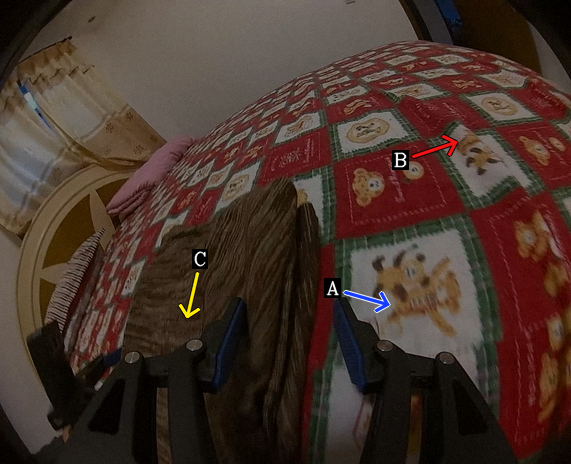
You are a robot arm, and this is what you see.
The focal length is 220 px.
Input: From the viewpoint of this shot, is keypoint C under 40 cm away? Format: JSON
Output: {"value": true}
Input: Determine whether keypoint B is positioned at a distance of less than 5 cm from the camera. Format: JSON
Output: {"value": false}
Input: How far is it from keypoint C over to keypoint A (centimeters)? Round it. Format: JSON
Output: {"value_cm": 15}
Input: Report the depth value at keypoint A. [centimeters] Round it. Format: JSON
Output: {"value_cm": 10}
